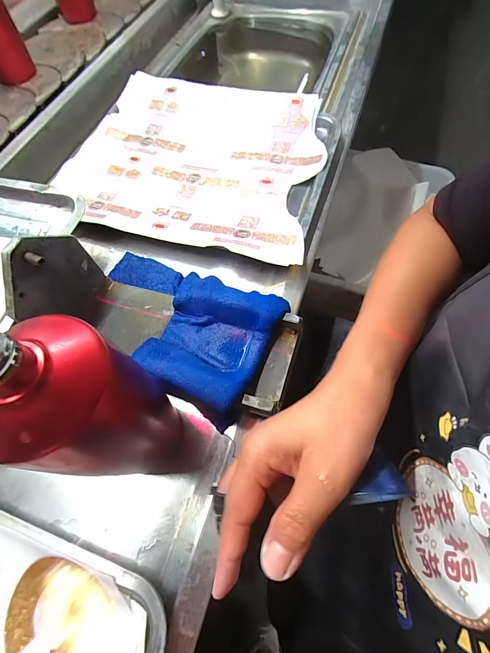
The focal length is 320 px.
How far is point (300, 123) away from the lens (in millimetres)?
498

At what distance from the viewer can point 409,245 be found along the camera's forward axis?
0.28 metres

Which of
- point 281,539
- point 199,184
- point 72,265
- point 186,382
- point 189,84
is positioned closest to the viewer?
point 281,539

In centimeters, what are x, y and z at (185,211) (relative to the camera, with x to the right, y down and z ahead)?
(-8.2, -16.0, 44.1)

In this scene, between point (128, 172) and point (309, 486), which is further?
point (128, 172)

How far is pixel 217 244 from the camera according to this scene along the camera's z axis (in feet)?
1.27

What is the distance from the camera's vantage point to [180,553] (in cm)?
26.8

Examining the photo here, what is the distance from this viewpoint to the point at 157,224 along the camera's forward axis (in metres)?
0.42

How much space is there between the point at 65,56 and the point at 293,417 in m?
0.84

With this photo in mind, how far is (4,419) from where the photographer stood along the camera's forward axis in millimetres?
148

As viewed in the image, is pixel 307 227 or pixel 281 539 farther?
pixel 307 227

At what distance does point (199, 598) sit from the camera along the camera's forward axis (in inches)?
9.81

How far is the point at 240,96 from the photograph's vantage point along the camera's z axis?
1.731 feet

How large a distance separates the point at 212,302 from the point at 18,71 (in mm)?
656

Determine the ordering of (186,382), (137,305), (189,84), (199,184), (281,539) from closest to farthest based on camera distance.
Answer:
(281,539) → (186,382) → (137,305) → (199,184) → (189,84)

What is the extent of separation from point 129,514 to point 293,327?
0.23 metres

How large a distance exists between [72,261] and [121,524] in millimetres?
259

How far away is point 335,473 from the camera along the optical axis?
16.9cm

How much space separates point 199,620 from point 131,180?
52.8cm

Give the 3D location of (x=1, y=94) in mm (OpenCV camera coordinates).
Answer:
(-455, -434, 595)

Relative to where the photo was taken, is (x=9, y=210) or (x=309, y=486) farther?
(x=9, y=210)

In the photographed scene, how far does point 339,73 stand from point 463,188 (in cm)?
47.8

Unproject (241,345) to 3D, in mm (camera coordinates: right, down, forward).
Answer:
(-3, 19, 320)
